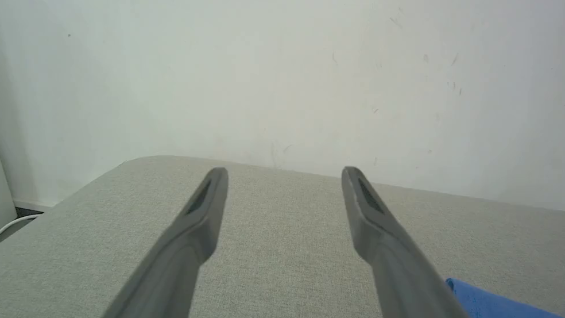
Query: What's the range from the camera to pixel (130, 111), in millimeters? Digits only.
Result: 755
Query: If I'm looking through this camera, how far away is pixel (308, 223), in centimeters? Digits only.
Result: 39.7
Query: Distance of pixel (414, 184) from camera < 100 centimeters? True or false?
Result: True.
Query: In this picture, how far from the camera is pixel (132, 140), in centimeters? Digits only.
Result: 79.6
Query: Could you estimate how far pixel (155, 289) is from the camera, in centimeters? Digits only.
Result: 6.2
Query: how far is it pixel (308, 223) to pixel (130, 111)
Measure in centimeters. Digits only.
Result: 60.6
